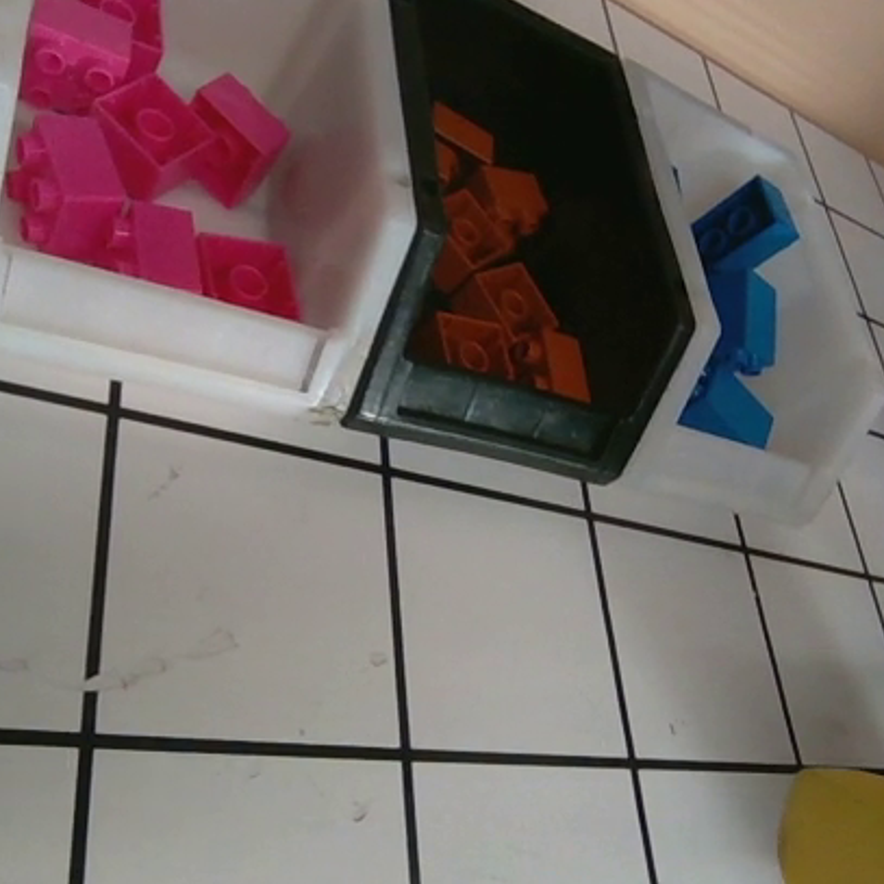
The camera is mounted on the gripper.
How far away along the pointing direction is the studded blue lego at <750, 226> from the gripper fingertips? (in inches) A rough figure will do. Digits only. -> 13
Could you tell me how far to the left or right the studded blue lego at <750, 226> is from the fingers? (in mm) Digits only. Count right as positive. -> 182
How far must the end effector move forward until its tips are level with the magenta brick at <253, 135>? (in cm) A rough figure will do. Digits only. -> 25
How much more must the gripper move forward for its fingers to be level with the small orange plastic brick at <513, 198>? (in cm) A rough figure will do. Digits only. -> 31
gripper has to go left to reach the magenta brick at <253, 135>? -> Yep.
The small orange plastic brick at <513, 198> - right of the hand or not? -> Yep.
